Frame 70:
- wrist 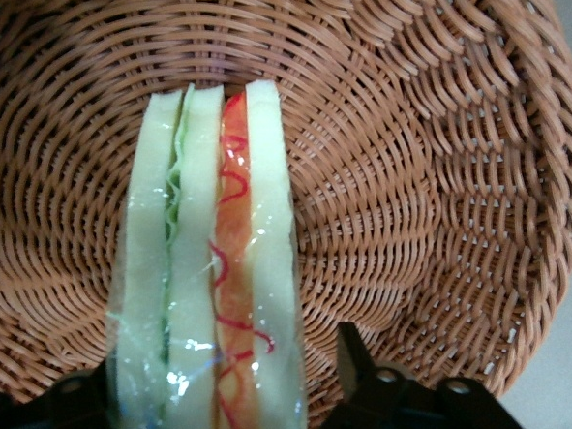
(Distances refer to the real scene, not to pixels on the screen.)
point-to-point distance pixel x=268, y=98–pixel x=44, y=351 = 17.6 cm
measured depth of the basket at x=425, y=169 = 17.0 cm
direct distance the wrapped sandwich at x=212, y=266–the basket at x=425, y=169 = 11.2 cm
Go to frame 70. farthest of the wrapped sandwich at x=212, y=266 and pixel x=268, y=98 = pixel x=268, y=98
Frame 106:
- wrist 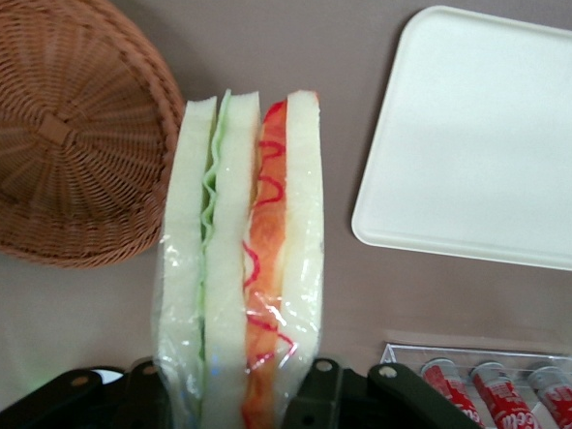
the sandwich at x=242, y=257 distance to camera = 11.3 cm
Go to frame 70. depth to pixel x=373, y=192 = 16.9 cm
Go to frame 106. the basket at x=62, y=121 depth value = 38.3 cm
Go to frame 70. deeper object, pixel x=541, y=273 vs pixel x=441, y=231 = pixel x=441, y=231
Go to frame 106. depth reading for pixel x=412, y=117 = 39.8 cm
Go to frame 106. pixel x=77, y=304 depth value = 51.6 cm
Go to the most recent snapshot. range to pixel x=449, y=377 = 55.3 cm
